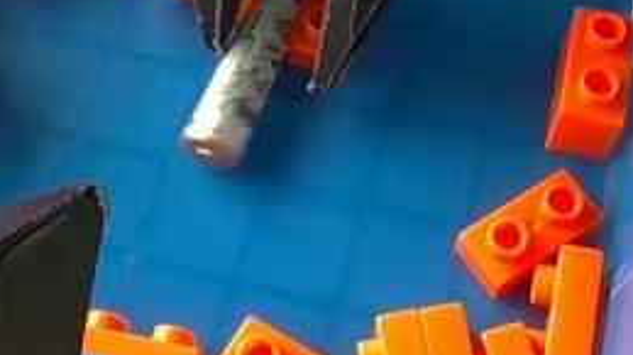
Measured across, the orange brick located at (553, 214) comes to 1.5 cm.
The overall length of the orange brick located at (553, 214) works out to 3.0 cm.
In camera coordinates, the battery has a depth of 21.8 cm.
